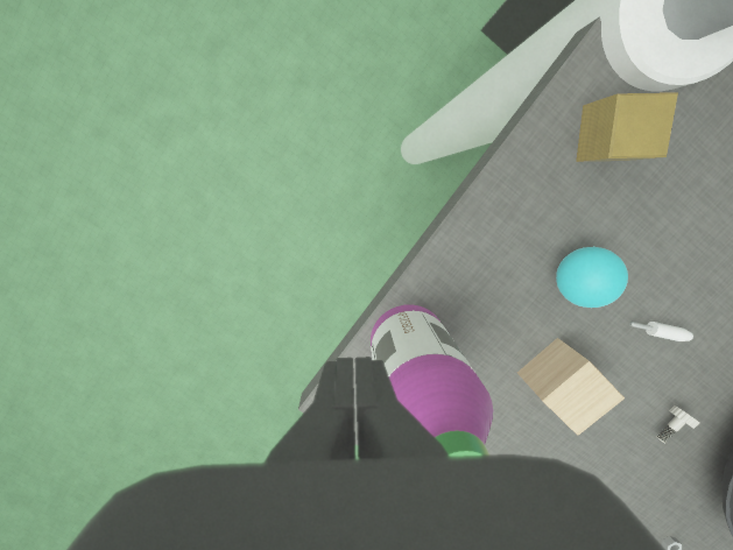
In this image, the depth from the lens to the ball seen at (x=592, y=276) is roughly 25.0 centimetres.
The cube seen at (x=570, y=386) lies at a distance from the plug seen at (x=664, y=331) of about 9.7 centimetres.
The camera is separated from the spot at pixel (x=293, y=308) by 125.8 centimetres.
